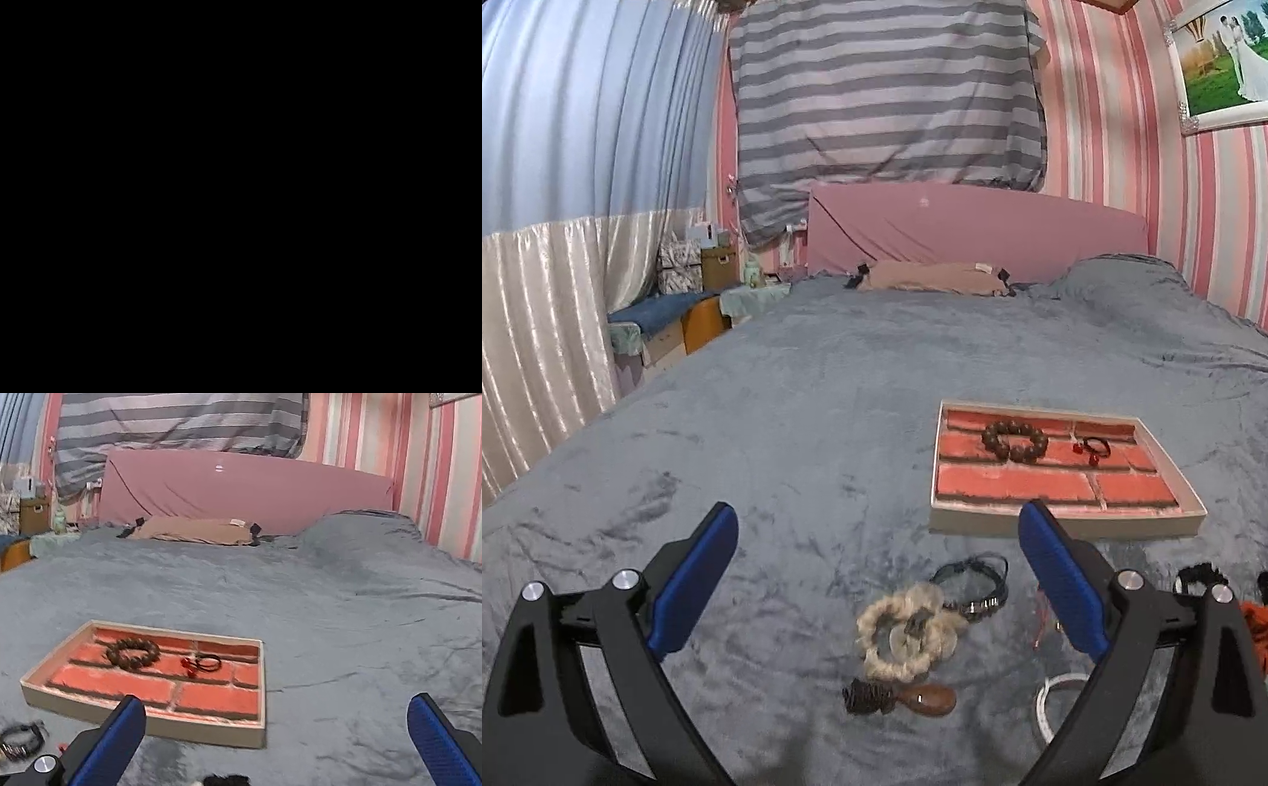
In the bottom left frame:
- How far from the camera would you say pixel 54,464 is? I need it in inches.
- Close to 78.1 in.
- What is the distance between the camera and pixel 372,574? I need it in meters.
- Somewhere near 0.948 m.
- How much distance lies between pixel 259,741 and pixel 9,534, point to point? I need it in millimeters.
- My estimate is 2281 mm.
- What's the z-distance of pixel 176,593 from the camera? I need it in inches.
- It's roughly 34.0 in from the lens.
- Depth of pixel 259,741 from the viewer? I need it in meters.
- About 0.340 m.
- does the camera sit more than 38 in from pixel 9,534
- yep
